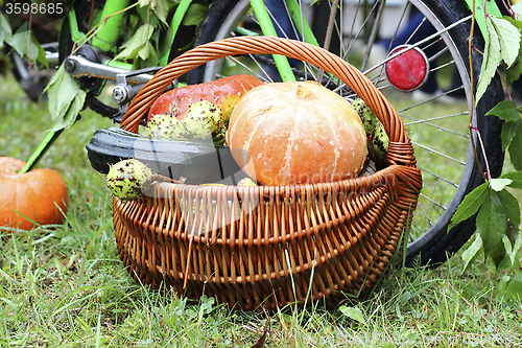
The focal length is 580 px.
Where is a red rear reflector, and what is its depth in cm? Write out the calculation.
Pixel: (407, 68)
Edge pixels: (399, 90), (416, 47)
Apparent size = √((416 - 399)² + (90 - 47)²) = 46 px
Real size ≈ 7.5 cm
Distance = focal length · real size / apparent size = 580 · 7.5 / 46 = 94.6 cm
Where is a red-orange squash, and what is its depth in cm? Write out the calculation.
Pixel: (297, 135)
Edge pixels: (229, 126), (365, 143)
Apparent size = √((365 - 229)² + (143 - 126)²) = 137 px
Real size ≈ 20.1 cm
Distance = focal length · real size / apparent size = 580 · 20.1 / 137 = 85.1 cm
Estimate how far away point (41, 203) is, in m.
1.099
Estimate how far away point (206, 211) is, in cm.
77.9
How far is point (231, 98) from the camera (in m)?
0.982
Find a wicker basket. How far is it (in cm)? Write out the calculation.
Pixel: (269, 216)
Edge pixels: (117, 235), (420, 187)
Apparent size = √((420 - 117)² + (235 - 187)²) = 307 px
Real size ≈ 42.3 cm
Distance = focal length · real size / apparent size = 580 · 42.3 / 307 = 79.9 cm
